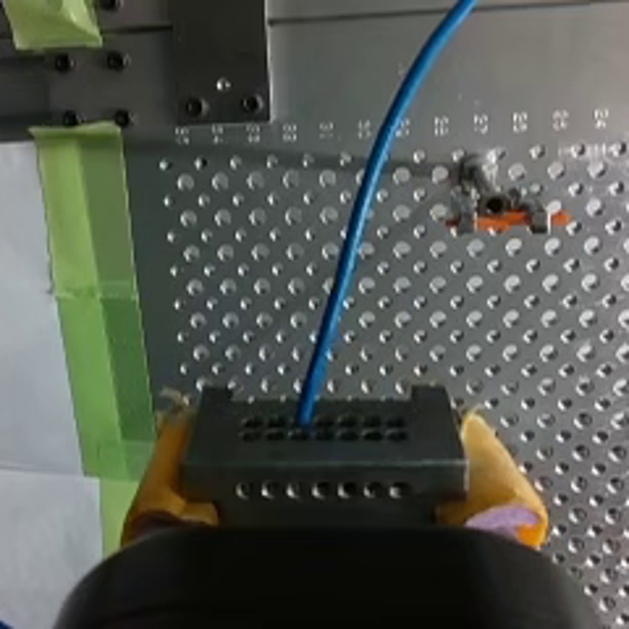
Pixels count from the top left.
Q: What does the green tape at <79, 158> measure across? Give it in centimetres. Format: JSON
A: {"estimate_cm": 4.9}
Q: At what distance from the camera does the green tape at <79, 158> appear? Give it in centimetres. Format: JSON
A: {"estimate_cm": 44.3}
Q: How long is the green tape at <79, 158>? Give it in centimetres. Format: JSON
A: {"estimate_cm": 21.5}
